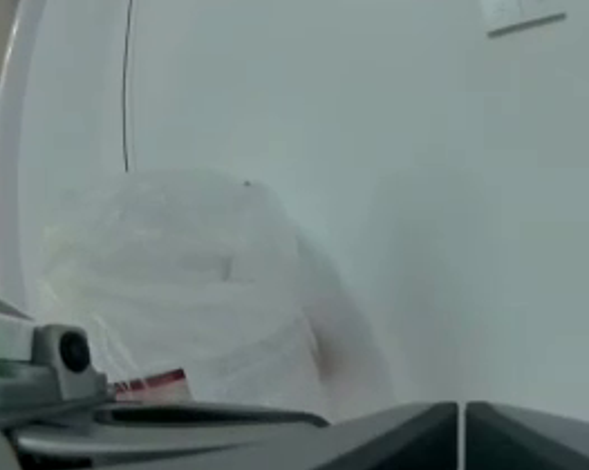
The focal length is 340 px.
**Any idea how far the spot at column 178, row 146 is from the spot at column 332, row 23 (centimetres)? Digits only.**
36.7

**Distance of the spot at column 234, row 207 relative to the spot at column 357, row 41 (centimetres)? Digits only.**
26.1

**Depth check: is the spot at column 332, row 23 in front of the spot at column 287, row 392 from the camera's point of view?**
no

**How far off is the spot at column 178, row 146 from whoever took this picture (centimetres)? Digits only.**
66.0

**Estimate depth: the spot at column 395, row 287. I need it in centimetres. Digits only.**
36.7

